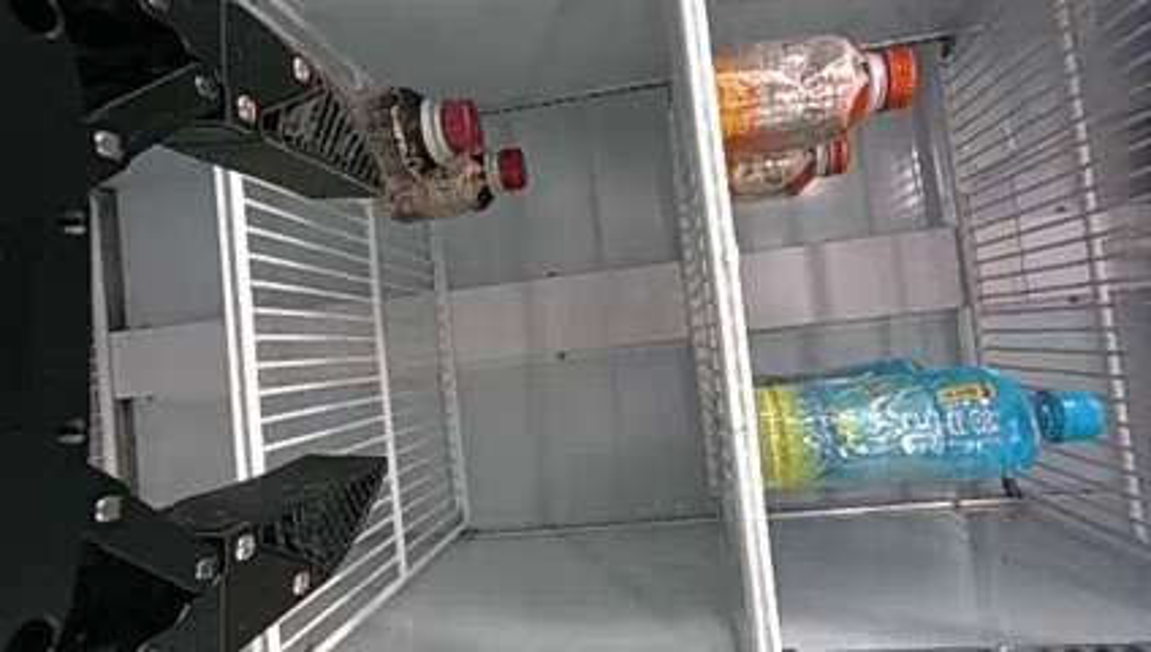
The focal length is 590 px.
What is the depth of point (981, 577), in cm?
41.6
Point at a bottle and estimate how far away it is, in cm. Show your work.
Location: (802, 88)
Edge pixels: (813, 39), (823, 139)
Size in the image = √((823 − 813)² + (139 − 39)²) = 100 px
True size ≈ 5.9 cm
Distance from the camera = focal length × true size ÷ size in the image = 590 × 5.9 ÷ 100 = 34.8 cm
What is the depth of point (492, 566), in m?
0.544
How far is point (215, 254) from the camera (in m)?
0.742
